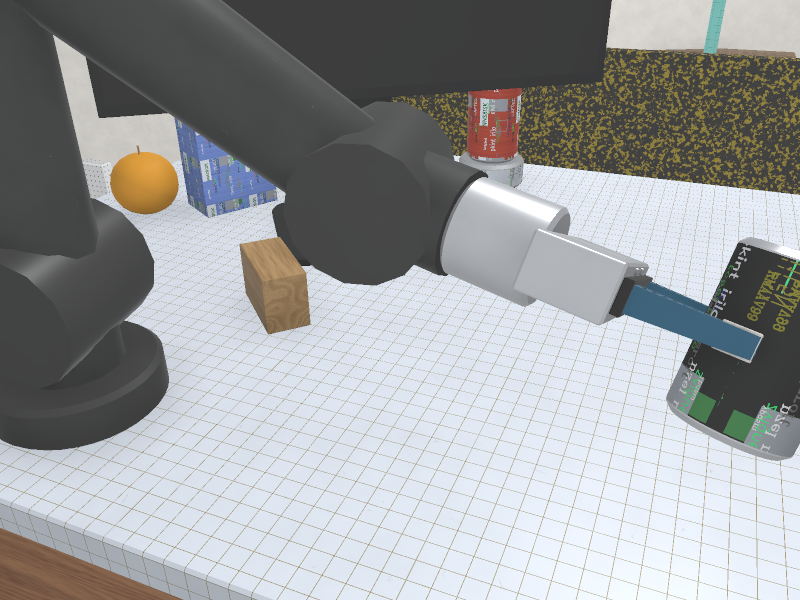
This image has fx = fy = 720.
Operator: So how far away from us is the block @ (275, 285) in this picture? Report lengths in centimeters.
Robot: 61.6
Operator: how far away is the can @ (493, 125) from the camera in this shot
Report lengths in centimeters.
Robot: 90.0
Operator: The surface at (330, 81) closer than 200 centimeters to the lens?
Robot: Yes.
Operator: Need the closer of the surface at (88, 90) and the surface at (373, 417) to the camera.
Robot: surface at (373, 417)
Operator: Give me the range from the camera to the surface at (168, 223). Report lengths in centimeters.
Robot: 86.0
